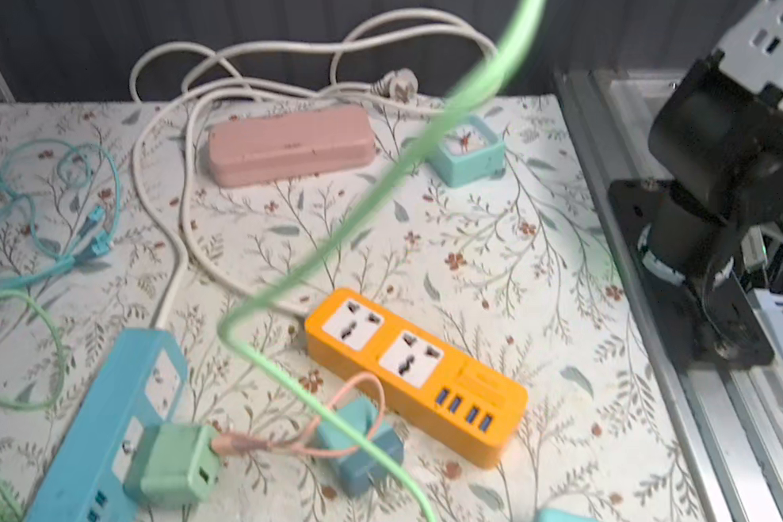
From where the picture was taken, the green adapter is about 306 mm away.
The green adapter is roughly 51 mm across.
